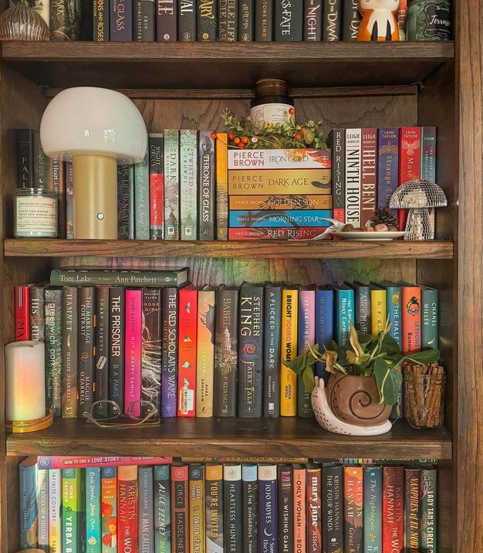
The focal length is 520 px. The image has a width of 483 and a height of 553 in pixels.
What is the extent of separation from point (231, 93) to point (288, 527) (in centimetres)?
95

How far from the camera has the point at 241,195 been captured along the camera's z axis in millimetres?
1065

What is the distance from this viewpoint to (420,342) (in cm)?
105

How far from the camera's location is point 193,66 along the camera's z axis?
3.28 feet

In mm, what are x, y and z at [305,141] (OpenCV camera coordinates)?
(131, -278, 1058)

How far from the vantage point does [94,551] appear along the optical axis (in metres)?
1.09

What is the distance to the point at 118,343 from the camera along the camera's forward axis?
3.53ft

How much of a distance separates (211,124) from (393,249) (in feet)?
1.76

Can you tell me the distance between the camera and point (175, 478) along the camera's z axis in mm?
1074

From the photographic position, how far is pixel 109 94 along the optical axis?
0.95m

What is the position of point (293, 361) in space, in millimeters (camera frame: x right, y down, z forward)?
(102, 165, 1018)

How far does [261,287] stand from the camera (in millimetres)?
1063

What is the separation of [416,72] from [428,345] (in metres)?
0.56

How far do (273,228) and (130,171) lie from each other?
32cm

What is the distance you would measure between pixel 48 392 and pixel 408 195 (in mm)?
822

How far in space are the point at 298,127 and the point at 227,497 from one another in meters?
0.77

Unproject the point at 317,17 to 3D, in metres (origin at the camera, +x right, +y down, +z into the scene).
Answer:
(0.15, -0.50, 0.99)

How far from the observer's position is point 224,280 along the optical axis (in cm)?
124

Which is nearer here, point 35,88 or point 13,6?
point 13,6

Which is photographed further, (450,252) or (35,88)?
(35,88)
